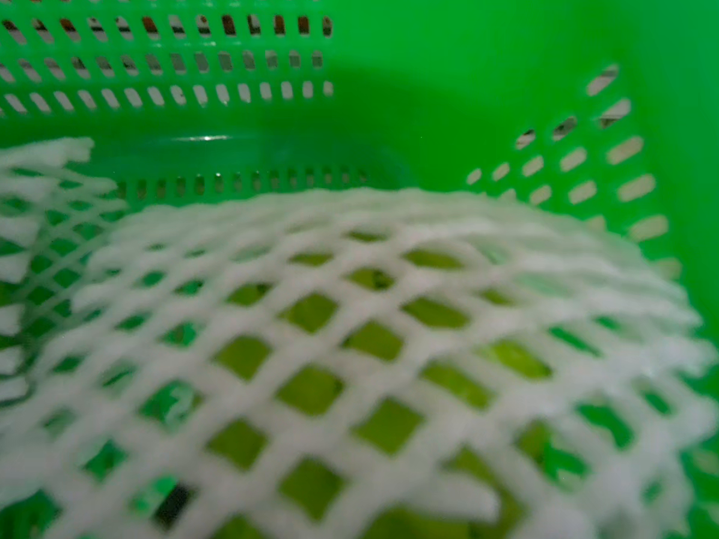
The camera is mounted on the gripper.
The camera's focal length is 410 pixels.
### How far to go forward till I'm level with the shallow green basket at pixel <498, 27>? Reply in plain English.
Along the gripper's pointing direction, the shallow green basket at pixel <498, 27> lies ahead of the fingertips by 4.8 cm.

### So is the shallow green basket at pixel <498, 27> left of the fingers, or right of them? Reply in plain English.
From the hand's current position, the shallow green basket at pixel <498, 27> is to the right.

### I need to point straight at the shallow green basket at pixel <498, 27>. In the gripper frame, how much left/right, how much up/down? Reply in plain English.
In gripper coordinates, pointing the fingers straight at the shallow green basket at pixel <498, 27> calls for a shift of 3.5 cm right and 8.1 cm up.

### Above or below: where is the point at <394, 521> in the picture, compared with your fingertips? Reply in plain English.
In the picture, the point at <394, 521> is below the fingertips.

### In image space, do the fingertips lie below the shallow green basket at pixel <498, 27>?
Yes.

